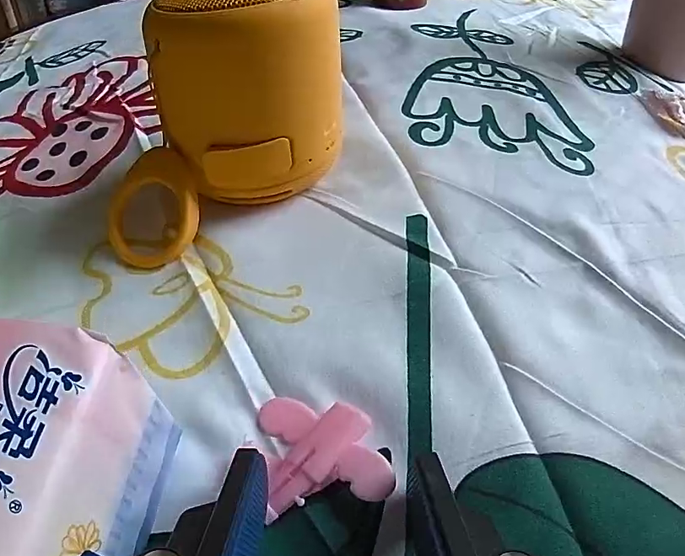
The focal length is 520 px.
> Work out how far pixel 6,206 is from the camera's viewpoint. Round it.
Somewhere near 0.21m.
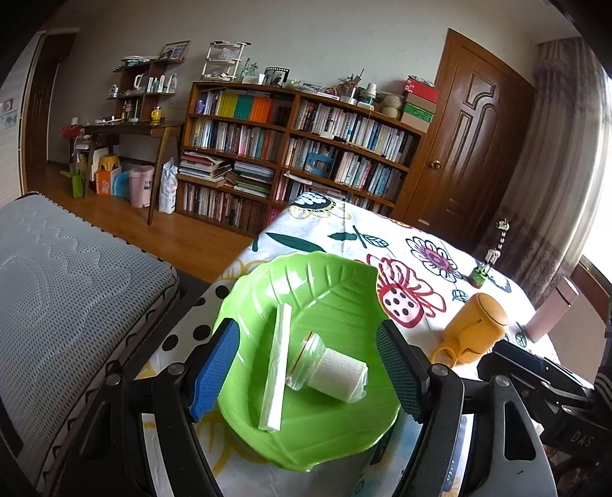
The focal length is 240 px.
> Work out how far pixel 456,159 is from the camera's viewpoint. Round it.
Somewhere near 1.36m.
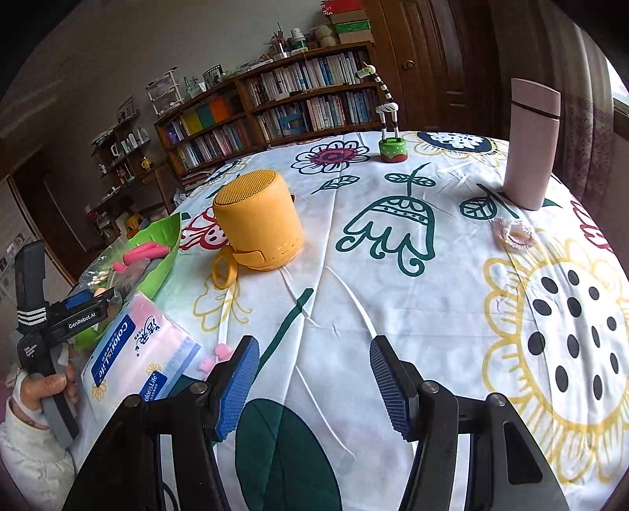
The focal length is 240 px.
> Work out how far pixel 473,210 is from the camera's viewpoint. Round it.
Somewhere near 0.22m.
